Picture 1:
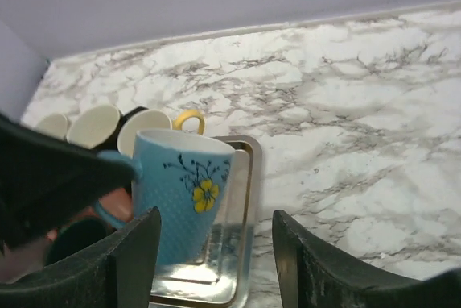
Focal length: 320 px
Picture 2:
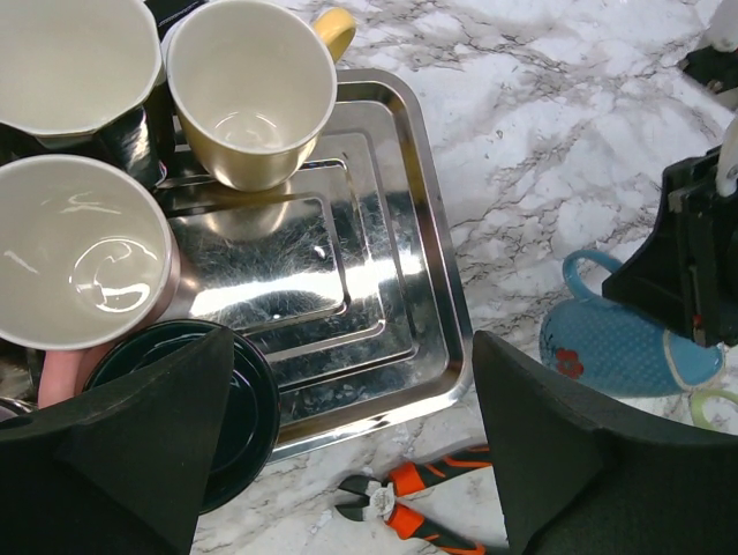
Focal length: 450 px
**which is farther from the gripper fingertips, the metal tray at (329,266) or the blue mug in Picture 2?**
the blue mug

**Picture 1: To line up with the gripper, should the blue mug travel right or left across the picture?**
right

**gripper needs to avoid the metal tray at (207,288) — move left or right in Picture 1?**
right

